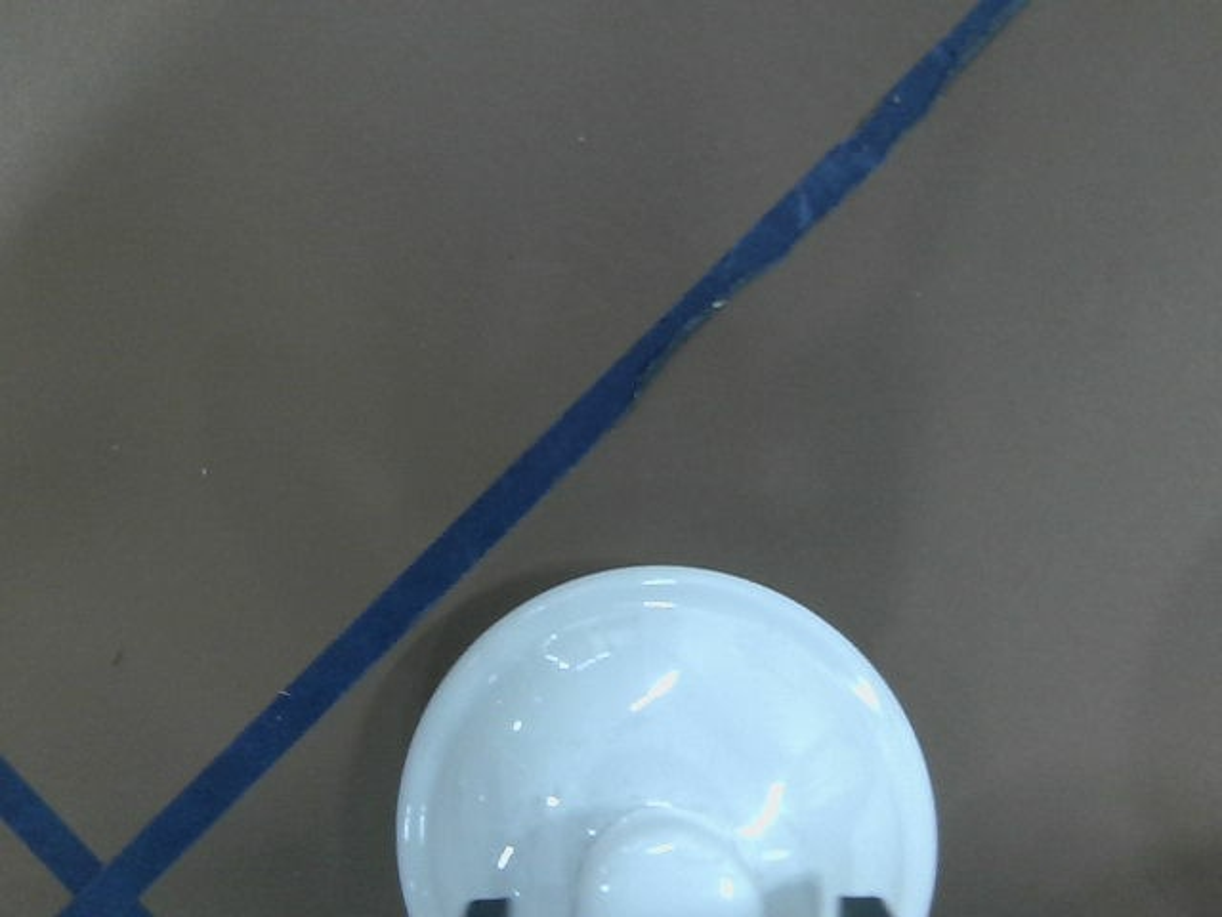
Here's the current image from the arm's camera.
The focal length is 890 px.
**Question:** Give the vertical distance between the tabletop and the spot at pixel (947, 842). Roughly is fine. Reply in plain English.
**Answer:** Its height is 0 cm.

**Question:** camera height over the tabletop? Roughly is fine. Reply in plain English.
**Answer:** It's 19 cm up.

